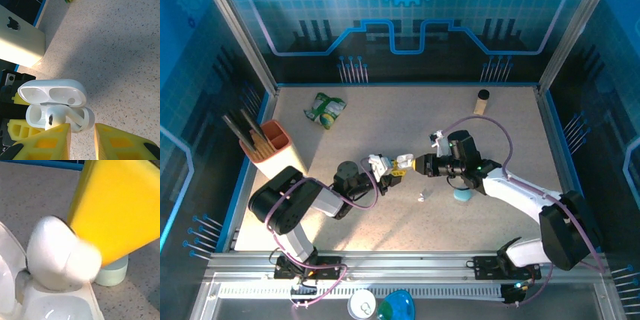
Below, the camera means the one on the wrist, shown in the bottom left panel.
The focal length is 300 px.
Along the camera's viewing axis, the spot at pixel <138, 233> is 9 cm out.
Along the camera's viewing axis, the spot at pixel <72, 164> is 74 cm out.
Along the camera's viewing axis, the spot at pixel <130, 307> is 30 cm out.
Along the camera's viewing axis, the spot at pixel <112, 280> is 32 cm out.
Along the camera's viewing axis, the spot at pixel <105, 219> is 9 cm out.
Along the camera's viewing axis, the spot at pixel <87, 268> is 9 cm out.
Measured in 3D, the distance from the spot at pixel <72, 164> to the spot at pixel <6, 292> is 70 cm.
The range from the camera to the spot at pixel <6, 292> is 6 cm.
